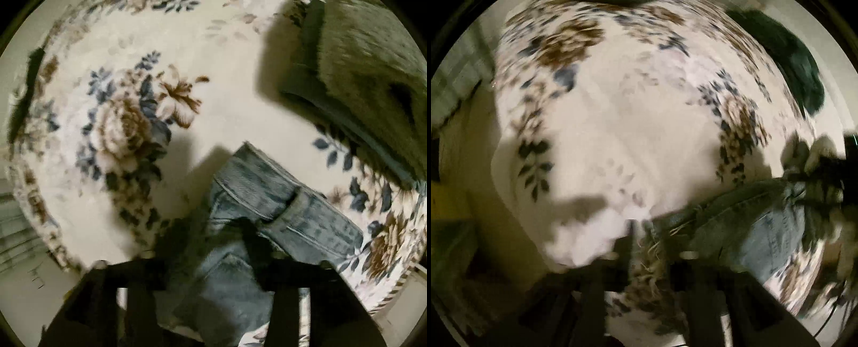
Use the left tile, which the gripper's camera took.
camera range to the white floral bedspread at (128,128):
189 mm
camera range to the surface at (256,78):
171 mm
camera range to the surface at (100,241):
209 mm
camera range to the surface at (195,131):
186 mm
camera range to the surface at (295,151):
173 mm
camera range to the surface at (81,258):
217 mm
